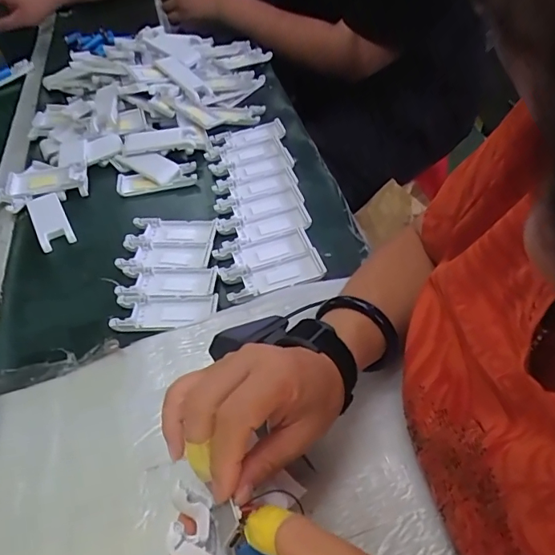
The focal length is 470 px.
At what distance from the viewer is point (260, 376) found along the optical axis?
0.851ft

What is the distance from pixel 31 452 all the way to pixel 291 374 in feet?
0.847

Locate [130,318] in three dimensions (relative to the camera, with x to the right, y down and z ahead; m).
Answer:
(-0.147, 0.040, 0.473)

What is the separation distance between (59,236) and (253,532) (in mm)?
459

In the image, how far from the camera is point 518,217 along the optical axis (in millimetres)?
275

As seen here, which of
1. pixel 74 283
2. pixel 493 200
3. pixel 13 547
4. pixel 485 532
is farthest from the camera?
pixel 74 283

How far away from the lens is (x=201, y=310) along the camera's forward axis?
1.556ft

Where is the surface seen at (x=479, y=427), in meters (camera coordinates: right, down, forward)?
(0.118, 0.088, 0.277)

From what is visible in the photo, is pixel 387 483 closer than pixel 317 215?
Yes

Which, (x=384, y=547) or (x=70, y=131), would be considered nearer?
(x=384, y=547)

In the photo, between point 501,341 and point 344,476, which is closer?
point 501,341

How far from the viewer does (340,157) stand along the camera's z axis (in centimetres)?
95.8

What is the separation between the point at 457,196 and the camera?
14.55 inches

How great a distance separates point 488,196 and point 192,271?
315mm

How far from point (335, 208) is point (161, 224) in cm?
20.7

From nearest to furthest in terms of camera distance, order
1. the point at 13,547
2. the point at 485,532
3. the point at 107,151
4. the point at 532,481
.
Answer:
the point at 532,481 → the point at 485,532 → the point at 13,547 → the point at 107,151

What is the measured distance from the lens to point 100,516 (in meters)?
0.344

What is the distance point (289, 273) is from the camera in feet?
1.642

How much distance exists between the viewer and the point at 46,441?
0.395 metres

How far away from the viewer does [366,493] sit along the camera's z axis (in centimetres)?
34.1

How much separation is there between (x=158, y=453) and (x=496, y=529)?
242 millimetres

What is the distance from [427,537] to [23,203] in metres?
0.582

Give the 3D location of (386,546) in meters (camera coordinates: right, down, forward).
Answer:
(0.073, 0.181, 0.318)
